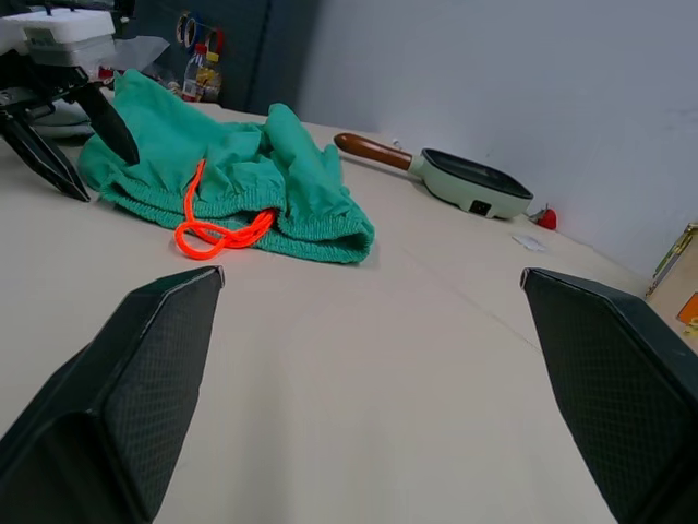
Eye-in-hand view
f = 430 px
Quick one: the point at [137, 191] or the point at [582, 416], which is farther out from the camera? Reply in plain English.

The point at [137, 191], I'd say.

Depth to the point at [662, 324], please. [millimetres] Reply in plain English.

Around 67 millimetres.

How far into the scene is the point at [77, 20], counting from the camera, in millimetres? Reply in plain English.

Maybe 270 millimetres.

